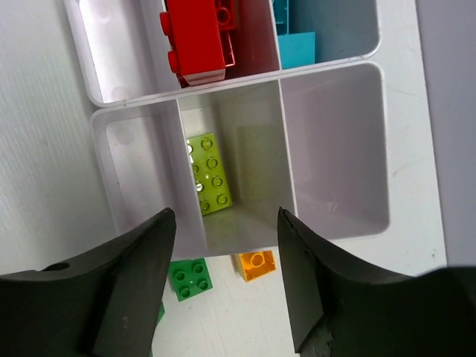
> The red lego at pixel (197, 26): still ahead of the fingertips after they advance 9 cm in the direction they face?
No.
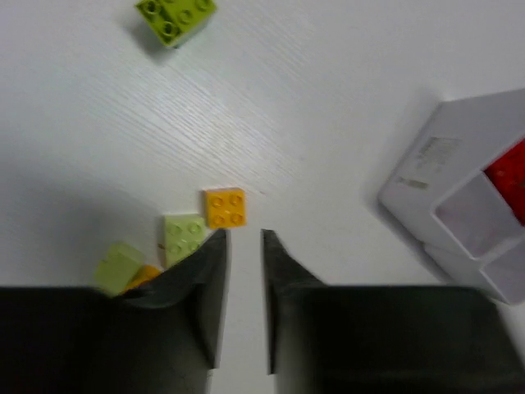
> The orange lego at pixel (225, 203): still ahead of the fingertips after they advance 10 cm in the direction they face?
No.
